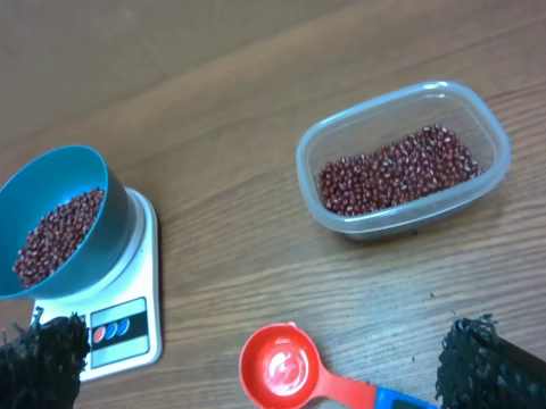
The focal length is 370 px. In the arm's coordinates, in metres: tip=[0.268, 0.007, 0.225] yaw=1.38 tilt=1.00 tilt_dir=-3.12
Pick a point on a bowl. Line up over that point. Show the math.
Bowl: pixel (443, 102)
Going straight down, the gripper lands at: (360, 392)
Offset right in the picture ≈ 0.103 m
Offset up in the picture ≈ 0.227 m
Picture right, in the arm's axes = (cos(yaw), sin(yaw)) = (cos(1.38), sin(1.38)) = (0.190, 0.982)
Picture up, in the arm's axes = (-sin(yaw), cos(yaw)) = (-0.982, 0.190)
Move = offset right × picture right + offset up × picture up = 0.103 × (0.190, 0.982) + 0.227 × (-0.982, 0.190) = (-0.203, 0.144) m
Target = tip + move = (0.268, 0.007) + (-0.203, 0.144) = (0.065, 0.151) m
Distance to move = √((-0.203)² + 0.144²) = 0.249 m
Already lined up (within 0.02 m)? 0.249 ≥ 0.02, so no
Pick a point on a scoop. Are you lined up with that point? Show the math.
Scoop: pixel (286, 378)
Going straight down, the gripper lands at: (360, 392)
Offset right in the picture ≈ -0.060 m
Offset up in the picture ≈ 0.012 m
Picture right, in the arm's axes = (cos(yaw), sin(yaw)) = (cos(1.38), sin(1.38)) = (0.190, 0.982)
Picture up, in the arm's axes = (-sin(yaw), cos(yaw)) = (-0.982, 0.190)
Move = offset right × picture right + offset up × picture up = -0.060 × (0.190, 0.982) + 0.012 × (-0.982, 0.190) = (-0.023, -0.057) m
Target = tip + move = (0.268, 0.007) + (-0.023, -0.057) = (0.245, -0.050) m
Distance to move = √((-0.023)² + (-0.057)²) = 0.061 m
Lined up (within 0.02 m)? 0.061 ≥ 0.02, so no
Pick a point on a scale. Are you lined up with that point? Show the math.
Scale: pixel (116, 306)
Going straight down, the gripper lands at: (360, 392)
Offset right in the picture ≈ -0.237 m
Offset up in the picture ≈ 0.082 m
Picture right, in the arm's axes = (cos(yaw), sin(yaw)) = (cos(1.38), sin(1.38)) = (0.190, 0.982)
Picture up, in the arm's axes = (-sin(yaw), cos(yaw)) = (-0.982, 0.190)
Move = offset right × picture right + offset up × picture up = -0.237 × (0.190, 0.982) + 0.082 × (-0.982, 0.190) = (-0.126, -0.217) m
Target = tip + move = (0.268, 0.007) + (-0.126, -0.217) = (0.142, -0.210) m
Distance to move = √((-0.126)² + (-0.217)²) = 0.251 m
Lined up (within 0.02 m)? 0.251 ≥ 0.02, so no
